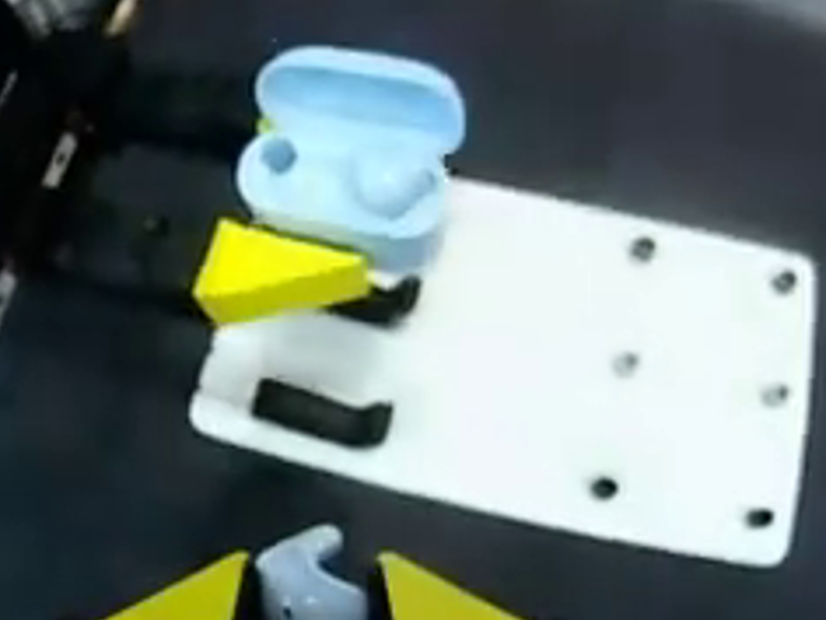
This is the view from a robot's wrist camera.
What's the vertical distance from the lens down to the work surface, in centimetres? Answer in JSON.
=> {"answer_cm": 34.0}
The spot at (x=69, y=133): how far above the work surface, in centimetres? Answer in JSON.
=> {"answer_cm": 18.0}
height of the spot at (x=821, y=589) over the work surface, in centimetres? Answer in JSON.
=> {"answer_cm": 0.0}
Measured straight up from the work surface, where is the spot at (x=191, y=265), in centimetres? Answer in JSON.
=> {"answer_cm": 18.1}
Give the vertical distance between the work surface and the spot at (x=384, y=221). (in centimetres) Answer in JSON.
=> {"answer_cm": 18.9}
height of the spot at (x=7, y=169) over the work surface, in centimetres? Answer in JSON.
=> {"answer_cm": 18.9}
